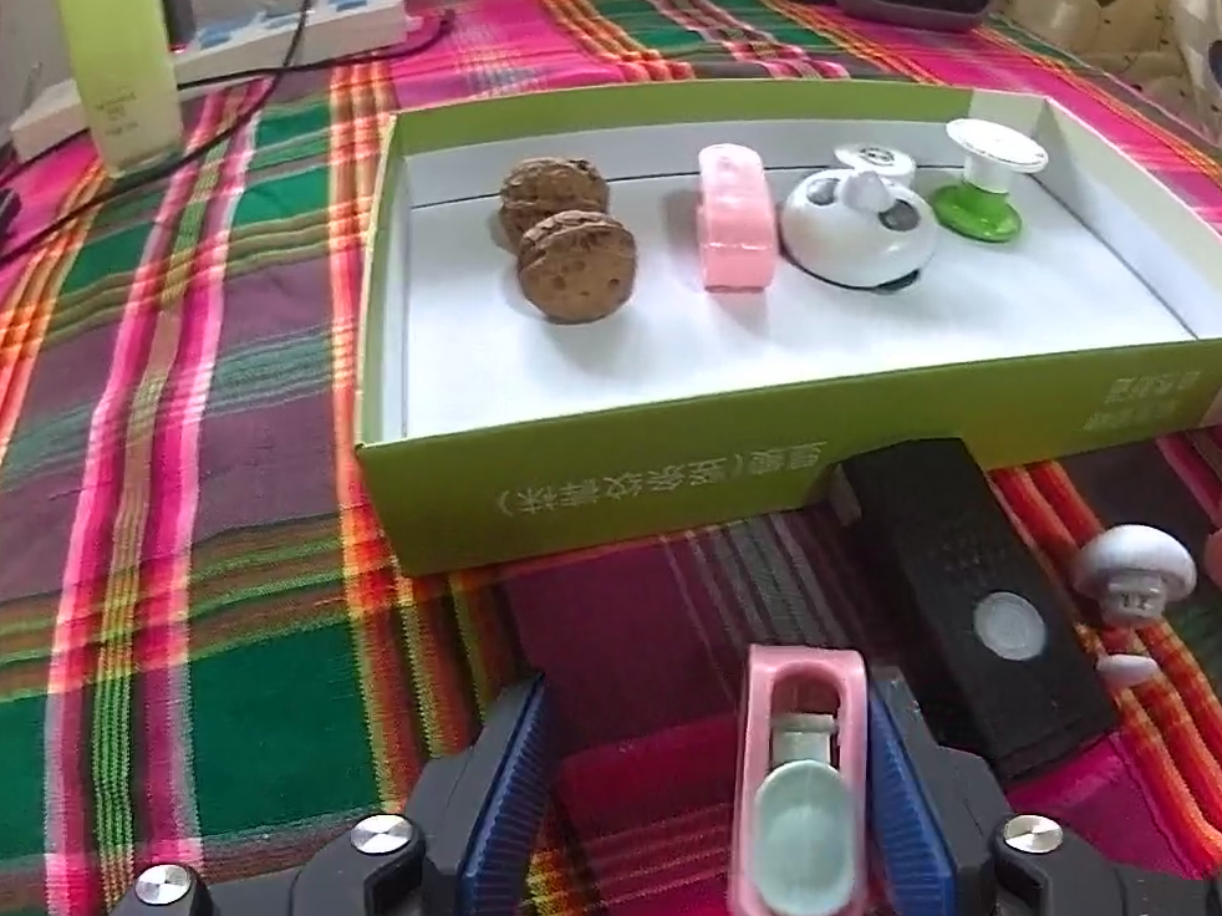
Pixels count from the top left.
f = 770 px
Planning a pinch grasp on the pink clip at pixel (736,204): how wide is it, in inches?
0.8 inches.
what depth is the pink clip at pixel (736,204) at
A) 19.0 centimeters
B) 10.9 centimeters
A
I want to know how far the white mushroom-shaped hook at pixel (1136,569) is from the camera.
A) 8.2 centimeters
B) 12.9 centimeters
B
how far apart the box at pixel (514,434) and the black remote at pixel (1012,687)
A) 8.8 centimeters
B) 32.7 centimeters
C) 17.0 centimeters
A
